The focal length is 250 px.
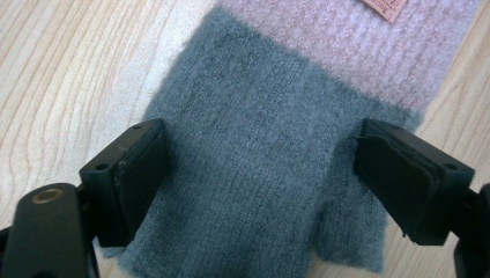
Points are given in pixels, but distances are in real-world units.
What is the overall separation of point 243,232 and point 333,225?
36 millimetres

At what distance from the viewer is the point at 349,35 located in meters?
0.106

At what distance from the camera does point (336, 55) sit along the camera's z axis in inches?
4.14

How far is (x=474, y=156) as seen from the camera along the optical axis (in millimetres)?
113

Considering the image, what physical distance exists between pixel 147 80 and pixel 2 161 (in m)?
0.072

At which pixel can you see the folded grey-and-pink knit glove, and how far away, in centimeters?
(277, 151), 10.1 centimeters

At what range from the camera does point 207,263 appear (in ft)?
0.321

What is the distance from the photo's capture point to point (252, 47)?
10.5 centimetres

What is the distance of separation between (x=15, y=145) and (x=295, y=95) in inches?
4.89

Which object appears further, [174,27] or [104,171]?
[174,27]

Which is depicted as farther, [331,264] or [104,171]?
[331,264]

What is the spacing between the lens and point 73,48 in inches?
4.49

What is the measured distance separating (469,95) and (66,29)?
0.189 metres

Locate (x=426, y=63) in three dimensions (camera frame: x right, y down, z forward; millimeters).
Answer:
(83, -35, 115)

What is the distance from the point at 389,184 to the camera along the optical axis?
81mm

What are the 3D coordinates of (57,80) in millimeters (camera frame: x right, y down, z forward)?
(-85, -27, 113)

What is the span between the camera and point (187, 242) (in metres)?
0.099
